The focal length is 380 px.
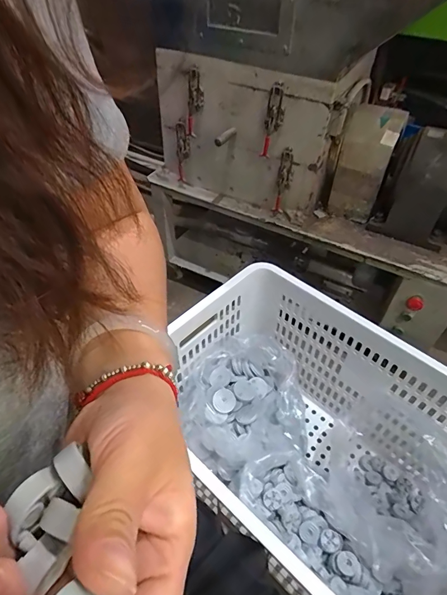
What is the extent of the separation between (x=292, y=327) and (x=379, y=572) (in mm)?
413

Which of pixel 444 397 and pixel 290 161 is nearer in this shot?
pixel 444 397

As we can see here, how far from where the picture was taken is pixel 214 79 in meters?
0.974

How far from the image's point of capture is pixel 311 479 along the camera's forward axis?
0.649 metres

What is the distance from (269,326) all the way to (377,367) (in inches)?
9.19

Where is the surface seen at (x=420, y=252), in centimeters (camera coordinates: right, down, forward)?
(53.4, -12.2, 103.3)

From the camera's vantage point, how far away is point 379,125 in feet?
3.234

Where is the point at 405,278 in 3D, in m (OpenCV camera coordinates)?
(0.487, -0.051, 1.017)

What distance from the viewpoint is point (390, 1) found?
2.152 feet

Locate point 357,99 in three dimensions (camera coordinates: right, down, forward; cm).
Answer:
(39.2, -58.1, 111.5)

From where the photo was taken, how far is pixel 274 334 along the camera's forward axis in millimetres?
810

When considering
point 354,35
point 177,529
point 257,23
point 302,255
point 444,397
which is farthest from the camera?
point 302,255

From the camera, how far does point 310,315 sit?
2.339 feet

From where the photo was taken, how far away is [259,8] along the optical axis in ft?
2.744

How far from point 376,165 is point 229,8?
517 millimetres

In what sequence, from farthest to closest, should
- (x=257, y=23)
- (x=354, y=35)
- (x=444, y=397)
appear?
(x=257, y=23) > (x=354, y=35) > (x=444, y=397)

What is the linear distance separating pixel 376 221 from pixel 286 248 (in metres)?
0.427

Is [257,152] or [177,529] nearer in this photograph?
[177,529]

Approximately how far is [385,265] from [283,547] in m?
0.790

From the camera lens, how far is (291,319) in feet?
2.487

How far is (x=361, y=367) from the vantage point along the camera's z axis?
693 millimetres

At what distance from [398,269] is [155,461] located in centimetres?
98.8
